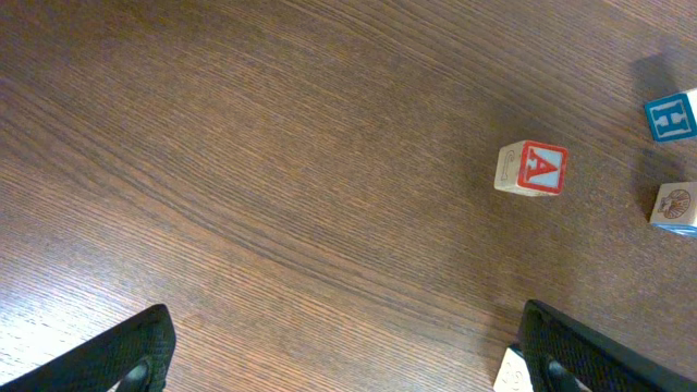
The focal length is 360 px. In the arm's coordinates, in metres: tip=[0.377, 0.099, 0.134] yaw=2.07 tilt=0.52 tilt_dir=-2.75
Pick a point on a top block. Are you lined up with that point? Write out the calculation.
Top block: at (669, 110)
Spot straight below the gripper: (334, 259)
Offset right in the picture ~ 0.228 m
Offset up in the picture ~ 0.105 m
Picture right, in the arm's axes = (cos(yaw), sin(yaw)) = (cos(2.07), sin(2.07)) = (-0.479, 0.878)
Picture up, in the arm's axes = (-sin(yaw), cos(yaw)) = (-0.878, -0.479)
Move = offset right * picture right + offset up * picture up = 0.228 * (-0.479, 0.878) + 0.105 * (-0.878, -0.479) = (-0.201, 0.150) m
Goal = tip + move = (0.377, 0.099) + (-0.201, 0.150) = (0.176, 0.249) m
Length of the move = sqrt((-0.201)**2 + 0.150**2) = 0.251 m
Lined up (within 0.02 m)? 0.251 >= 0.02, so no
